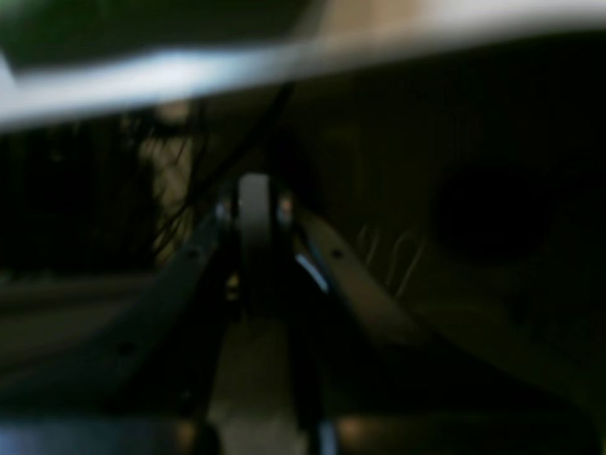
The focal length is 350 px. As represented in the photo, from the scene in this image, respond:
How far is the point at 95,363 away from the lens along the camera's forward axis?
5.1cm

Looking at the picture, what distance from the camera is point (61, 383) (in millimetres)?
46

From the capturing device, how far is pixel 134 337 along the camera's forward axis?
57 millimetres

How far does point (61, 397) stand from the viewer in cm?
4.4

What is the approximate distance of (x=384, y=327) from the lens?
63 millimetres
